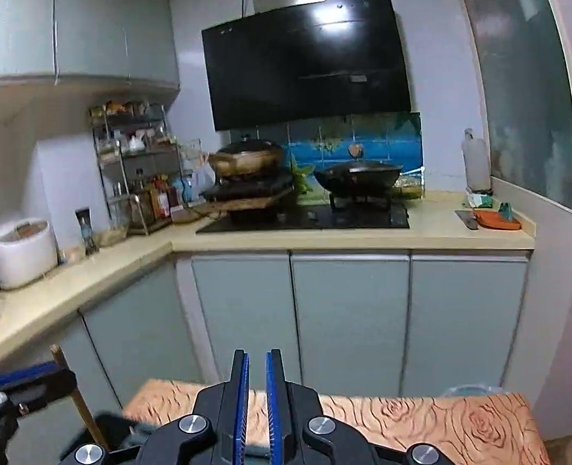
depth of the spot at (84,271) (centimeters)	91.3
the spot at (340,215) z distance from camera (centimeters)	116.3
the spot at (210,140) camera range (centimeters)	157.5
